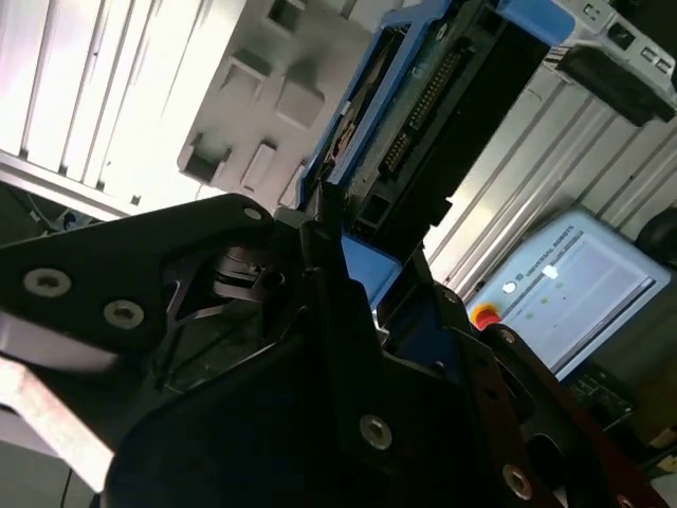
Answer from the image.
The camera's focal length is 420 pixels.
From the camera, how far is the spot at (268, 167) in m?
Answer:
0.465 m.
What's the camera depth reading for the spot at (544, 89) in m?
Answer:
0.454 m.
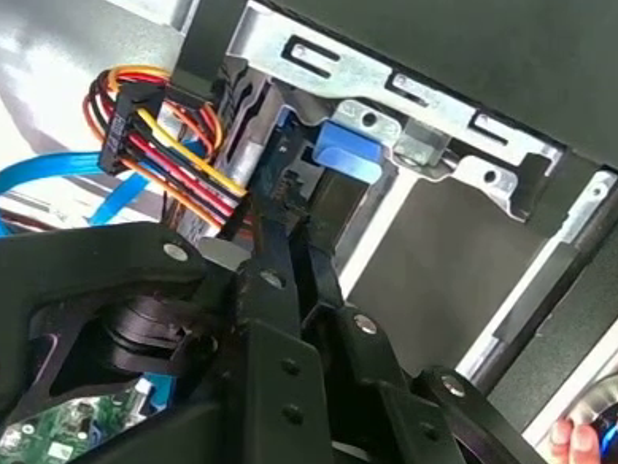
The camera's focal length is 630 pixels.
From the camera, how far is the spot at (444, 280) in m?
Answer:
0.241 m.
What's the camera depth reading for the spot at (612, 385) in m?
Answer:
0.419 m.
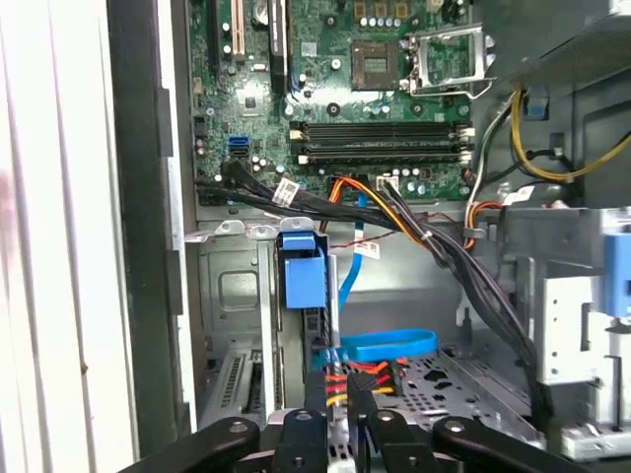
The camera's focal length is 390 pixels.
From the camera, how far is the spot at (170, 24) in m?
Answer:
0.182 m.
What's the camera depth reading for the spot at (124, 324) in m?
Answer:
0.184 m.
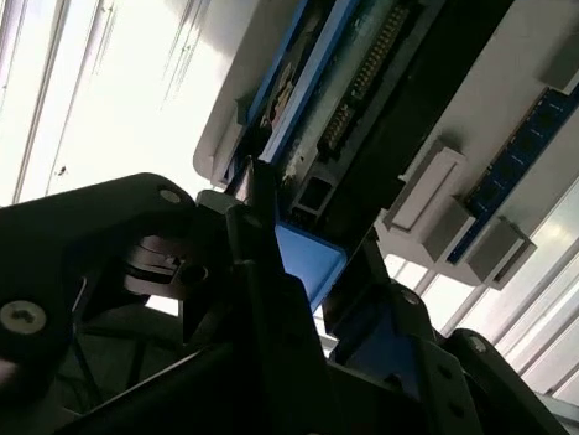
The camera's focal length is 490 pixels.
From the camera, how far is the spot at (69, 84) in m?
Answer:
0.255 m.
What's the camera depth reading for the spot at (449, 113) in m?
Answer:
0.272 m.
